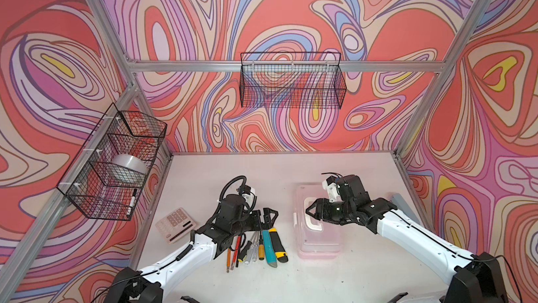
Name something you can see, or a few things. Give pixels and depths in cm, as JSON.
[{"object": "grey tape roll", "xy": [127, 161], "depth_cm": 75.5}, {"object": "pink calculator", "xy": [176, 224], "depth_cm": 95.1}]
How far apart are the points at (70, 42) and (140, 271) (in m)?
0.679
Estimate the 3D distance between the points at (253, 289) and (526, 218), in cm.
80.9
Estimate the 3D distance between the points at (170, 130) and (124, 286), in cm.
88.8
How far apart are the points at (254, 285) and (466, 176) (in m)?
0.825
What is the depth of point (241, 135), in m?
1.204
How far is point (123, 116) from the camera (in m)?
0.842
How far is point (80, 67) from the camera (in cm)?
71.4
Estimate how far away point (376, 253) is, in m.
0.905
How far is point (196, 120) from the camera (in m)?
1.134
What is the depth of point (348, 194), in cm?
65.9
